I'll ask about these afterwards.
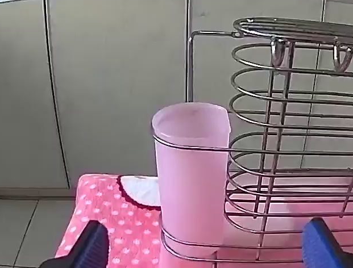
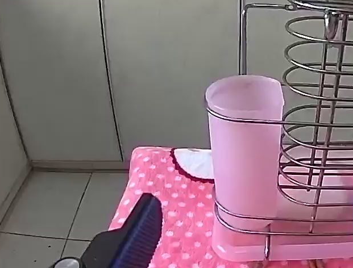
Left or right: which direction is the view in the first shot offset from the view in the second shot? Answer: Right.
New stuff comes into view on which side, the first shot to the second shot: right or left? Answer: Left.
